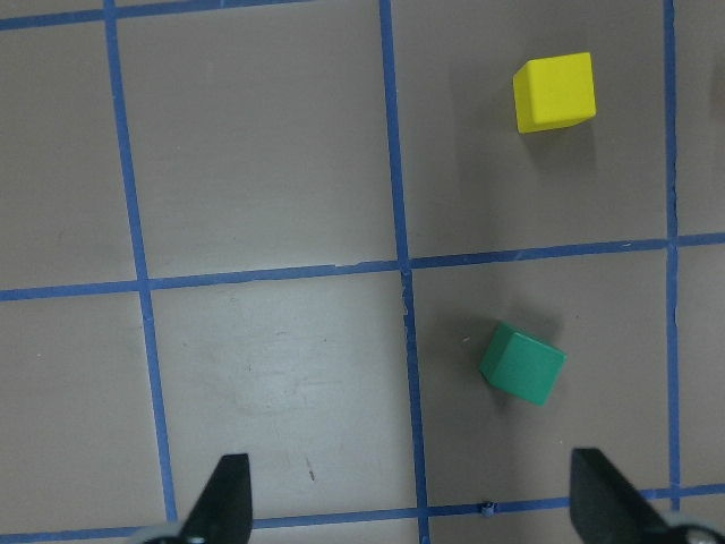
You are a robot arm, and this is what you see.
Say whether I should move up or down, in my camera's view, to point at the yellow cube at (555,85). Up
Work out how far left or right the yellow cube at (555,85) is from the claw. Right by 13.6 cm
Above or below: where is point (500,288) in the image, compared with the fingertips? Above
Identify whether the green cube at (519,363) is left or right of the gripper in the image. Right
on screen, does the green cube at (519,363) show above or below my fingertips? Above
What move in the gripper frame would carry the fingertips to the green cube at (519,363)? Right by 11.3 cm / down by 4.8 cm / forward by 27.4 cm
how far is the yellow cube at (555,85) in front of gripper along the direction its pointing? 27.8 cm
